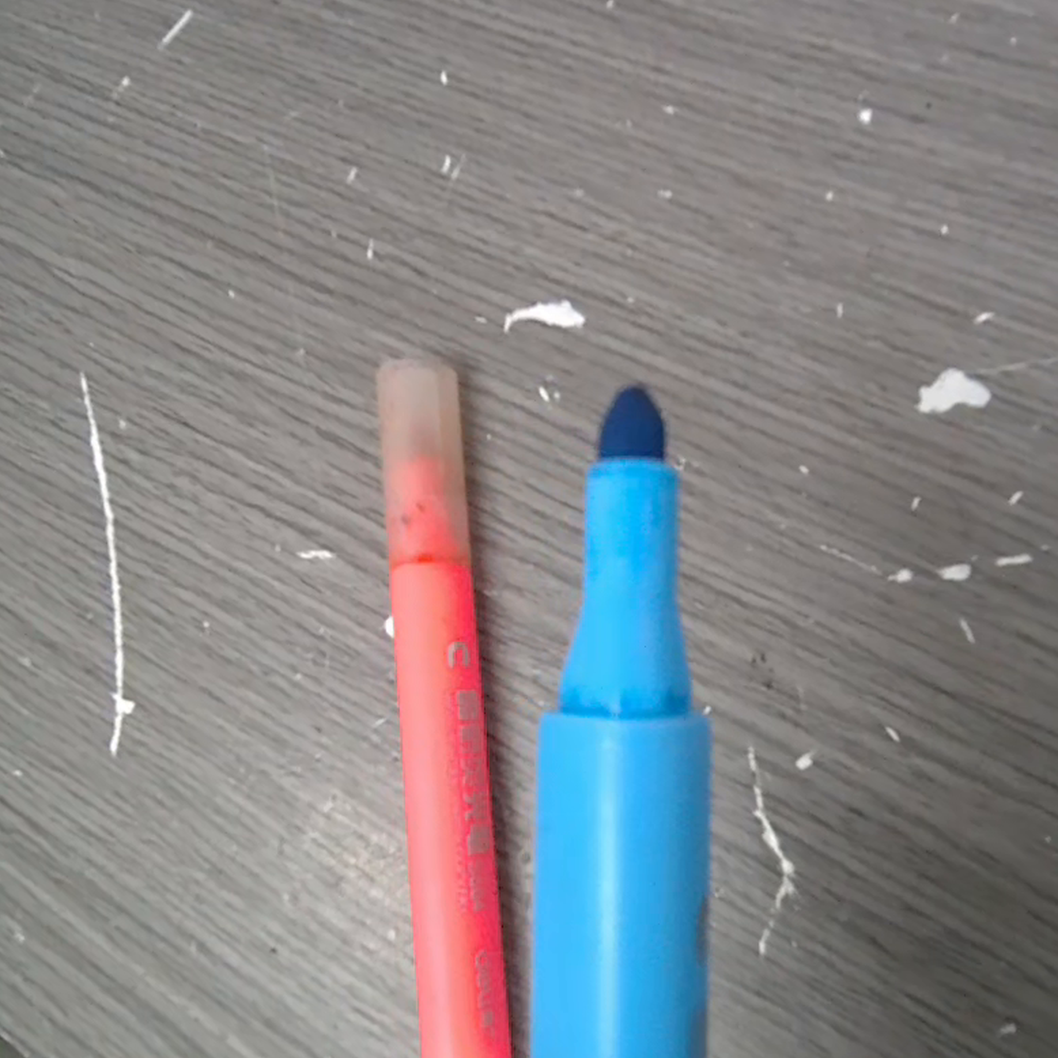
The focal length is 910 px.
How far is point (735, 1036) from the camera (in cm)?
15.5
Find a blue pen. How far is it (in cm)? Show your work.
Position in the image: (622, 741)
Endpoints: (533, 905), (706, 907)
Apparent size = √((706 − 533)² + (907 − 905)²) = 173 px
Actual size ≈ 1.4 cm
Distance = focal length × actual size ÷ apparent size = 910 × 1.4 ÷ 173 = 7.4 cm
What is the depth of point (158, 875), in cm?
18.8
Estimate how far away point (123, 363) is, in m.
0.201
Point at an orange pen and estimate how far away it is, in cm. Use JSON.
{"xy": [422, 419], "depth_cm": 16.6}
